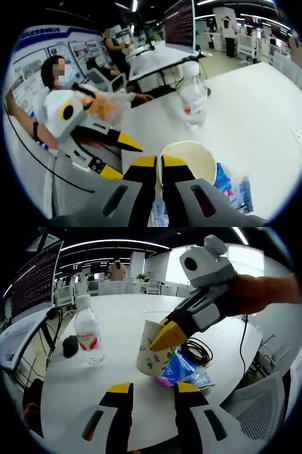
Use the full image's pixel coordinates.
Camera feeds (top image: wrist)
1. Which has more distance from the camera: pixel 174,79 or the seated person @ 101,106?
pixel 174,79
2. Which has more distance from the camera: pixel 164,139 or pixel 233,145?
pixel 164,139
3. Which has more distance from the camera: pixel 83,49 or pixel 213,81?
pixel 83,49
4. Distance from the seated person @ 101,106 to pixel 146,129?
42.1 cm
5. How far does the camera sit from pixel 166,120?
32.0 cm
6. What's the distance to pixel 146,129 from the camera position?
31.7 cm
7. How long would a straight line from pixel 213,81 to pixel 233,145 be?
31.2 cm
